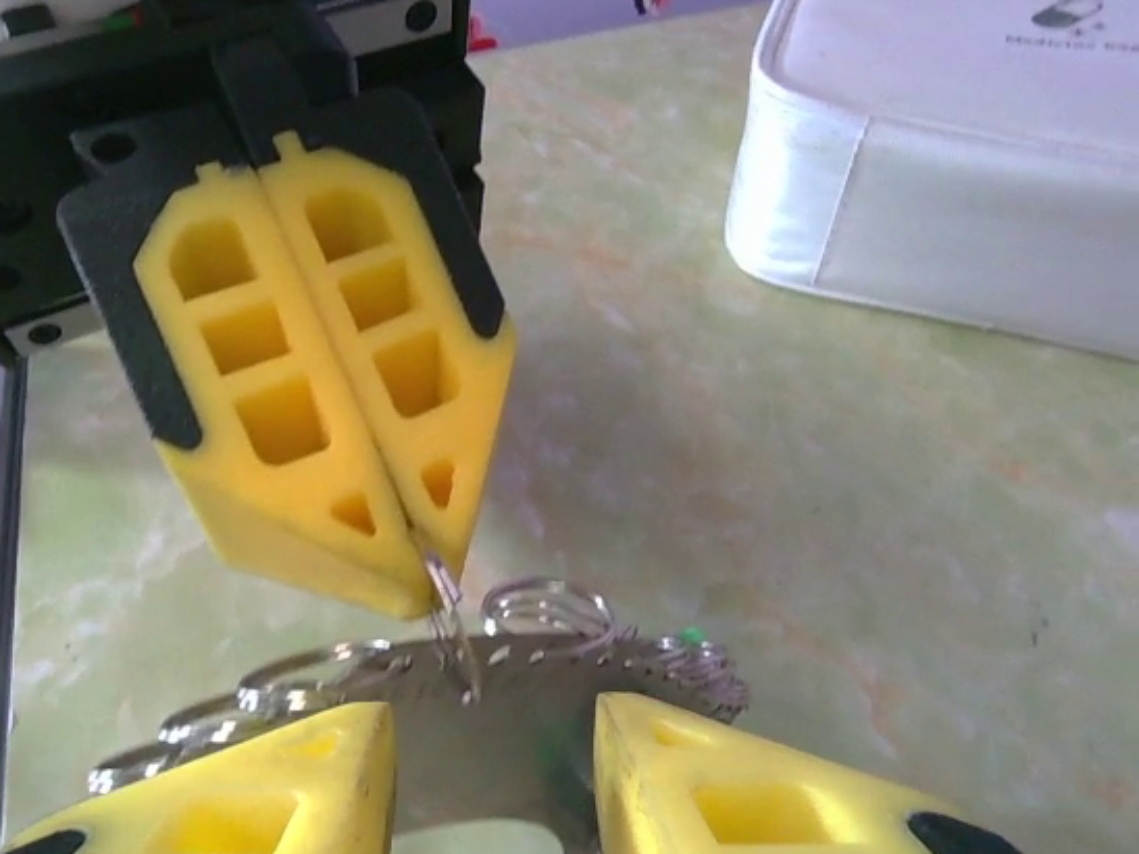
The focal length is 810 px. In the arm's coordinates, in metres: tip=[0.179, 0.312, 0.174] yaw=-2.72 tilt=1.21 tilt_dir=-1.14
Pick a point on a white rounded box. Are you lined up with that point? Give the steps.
White rounded box: at (952, 126)
Spot straight below the gripper: below the picture
Error right in the picture ≈ 0.187 m
Error up in the picture ≈ 0.268 m
Picture right, in the arm's axes = (cos(yaw), sin(yaw)) = (cos(-2.72), sin(-2.72)) = (-0.912, -0.409)
Picture up, in the arm's axes = (-sin(yaw), cos(yaw)) = (0.409, -0.912)
Move = error right · picture right + error up · picture up = 0.187 · (-0.912, -0.409) + 0.268 · (0.409, -0.912) = (-0.061, -0.321) m
New position = tip + move = (0.179, 0.312) + (-0.061, -0.321) = (0.118, -0.009) m
Distance to move = √((-0.061)² + (-0.321)²) = 0.327 m
Lined up (within 0.02 m)? 0.327 ≥ 0.02, so no
